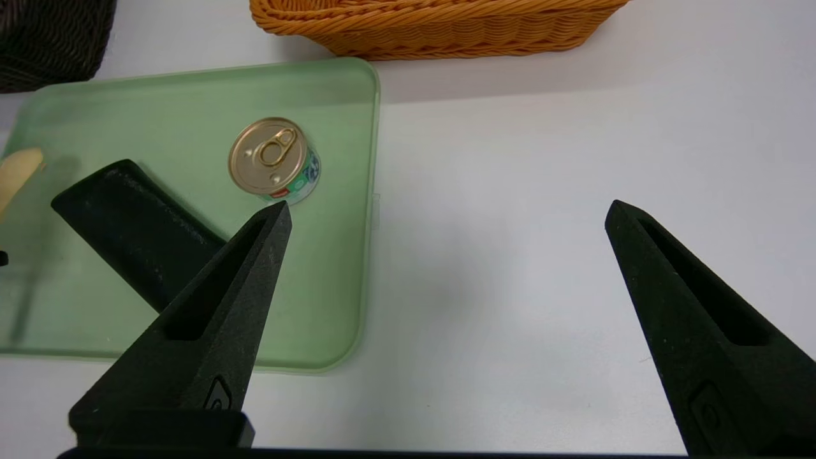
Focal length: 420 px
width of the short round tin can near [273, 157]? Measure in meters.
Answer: 0.072 m
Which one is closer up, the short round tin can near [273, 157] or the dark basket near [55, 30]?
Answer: the short round tin can
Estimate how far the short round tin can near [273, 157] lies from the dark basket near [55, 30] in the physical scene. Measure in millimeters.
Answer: 261 mm
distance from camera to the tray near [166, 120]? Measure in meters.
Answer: 0.398 m
